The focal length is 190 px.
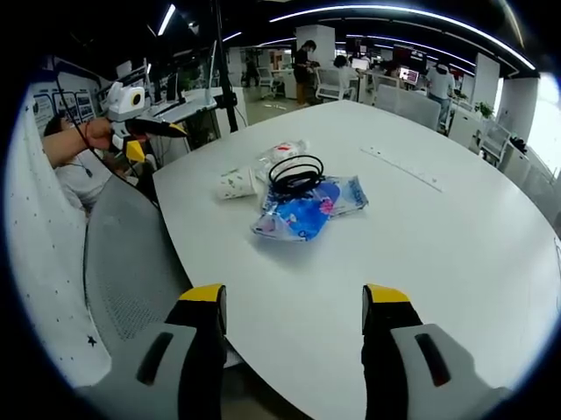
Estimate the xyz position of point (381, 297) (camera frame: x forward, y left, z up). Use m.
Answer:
(0.085, -0.051, -0.052)

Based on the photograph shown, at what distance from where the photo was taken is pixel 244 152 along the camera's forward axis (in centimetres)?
55.8

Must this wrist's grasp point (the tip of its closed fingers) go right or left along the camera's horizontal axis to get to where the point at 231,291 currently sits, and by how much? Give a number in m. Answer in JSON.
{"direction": "left", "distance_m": 0.101}

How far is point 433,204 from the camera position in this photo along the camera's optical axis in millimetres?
354

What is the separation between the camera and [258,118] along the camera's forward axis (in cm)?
306.1

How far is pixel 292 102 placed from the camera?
3751 millimetres

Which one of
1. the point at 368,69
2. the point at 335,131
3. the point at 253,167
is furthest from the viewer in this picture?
the point at 368,69

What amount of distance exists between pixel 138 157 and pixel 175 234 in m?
0.187

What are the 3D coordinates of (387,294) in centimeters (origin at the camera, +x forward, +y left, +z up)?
(8.6, -5.6, -5.1)

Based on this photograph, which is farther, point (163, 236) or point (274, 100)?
point (274, 100)

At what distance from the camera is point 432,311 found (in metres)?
0.191

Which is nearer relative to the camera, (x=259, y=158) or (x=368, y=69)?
(x=259, y=158)

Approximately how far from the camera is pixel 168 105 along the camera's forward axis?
1.117 m

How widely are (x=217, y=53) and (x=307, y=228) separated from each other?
768mm

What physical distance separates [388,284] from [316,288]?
11.6cm

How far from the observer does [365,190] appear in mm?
401

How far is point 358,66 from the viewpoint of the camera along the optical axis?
2.608m

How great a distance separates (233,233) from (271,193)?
0.111 m

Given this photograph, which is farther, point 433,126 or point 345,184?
point 433,126

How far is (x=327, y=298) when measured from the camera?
24.0 centimetres

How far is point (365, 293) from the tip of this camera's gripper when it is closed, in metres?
0.047

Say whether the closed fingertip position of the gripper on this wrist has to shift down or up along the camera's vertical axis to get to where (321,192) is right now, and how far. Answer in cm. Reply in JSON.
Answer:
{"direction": "up", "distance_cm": 8.0}

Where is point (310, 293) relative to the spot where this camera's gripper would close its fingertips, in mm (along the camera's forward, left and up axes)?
(120, -19, -75)

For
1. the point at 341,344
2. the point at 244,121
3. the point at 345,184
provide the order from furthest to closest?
the point at 244,121 > the point at 345,184 > the point at 341,344

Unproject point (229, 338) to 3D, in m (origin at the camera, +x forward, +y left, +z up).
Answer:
(0.199, 0.085, -0.187)

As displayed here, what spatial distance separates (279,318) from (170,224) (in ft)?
1.023

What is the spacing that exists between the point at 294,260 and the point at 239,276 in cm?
9.2
